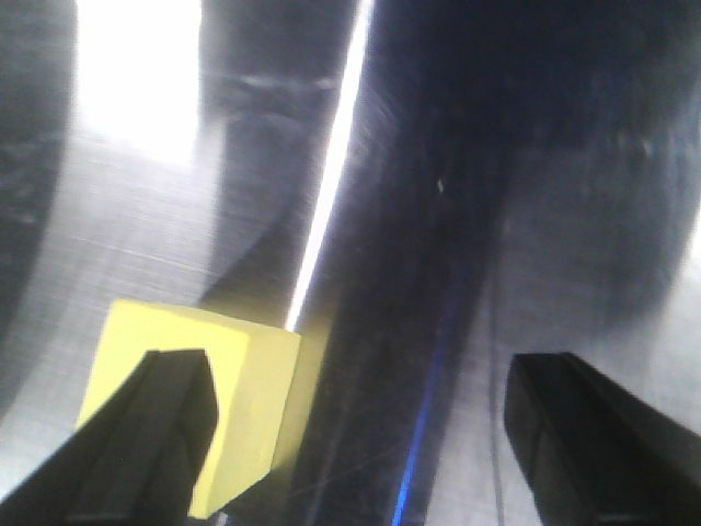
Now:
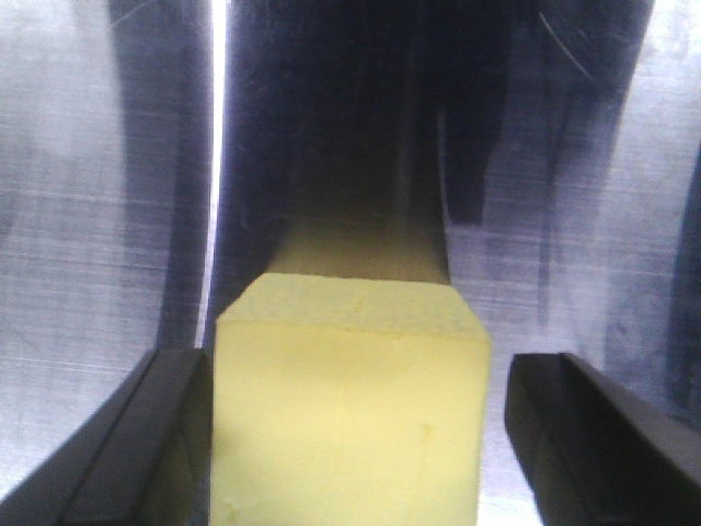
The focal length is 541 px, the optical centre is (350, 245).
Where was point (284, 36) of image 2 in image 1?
[235, 180]
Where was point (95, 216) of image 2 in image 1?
[103, 260]
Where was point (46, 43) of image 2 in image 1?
[111, 163]
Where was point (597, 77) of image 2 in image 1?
[406, 232]
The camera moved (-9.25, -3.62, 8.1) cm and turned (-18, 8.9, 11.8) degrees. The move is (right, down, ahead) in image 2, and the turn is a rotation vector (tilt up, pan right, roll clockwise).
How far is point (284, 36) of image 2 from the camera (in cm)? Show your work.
Same point in image 1: (235, 180)
Lens distortion: small
Without the rotation = (235, 180) rotated by (18, -8.9, -11.8) degrees = (97, 26)
Shift in x = 97 - 284 = -187 px
Pixels from centre = 97 - 350 = -253 px
Depth = (focal length × move right - pixels from centre × move ahead) / shift = (541 × (-9.25) - (-253) × 8.1) / (-187) = (-5004.25 - (-2049.3)) / (-187) = -2954.95 / (-187) = 15.8 cm
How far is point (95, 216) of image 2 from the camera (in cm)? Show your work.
Same point in image 1: (103, 260)
Lens distortion: small
Without the rotation = (103, 260) rotated by (18, -8.9, -11.8) degrees = (-25, 147)
Shift in x = -25 - 95 = -120 px
Pixels from centre = -25 - 350 = -375 px
Depth = (focal length × move right - pixels from centre × move ahead) / shift = (541 × (-9.25) - (-375) × 8.1) / (-120) = (-5004.25 - (-3037.5)) / (-120) = -1966.75 / (-120) = 16.4 cm
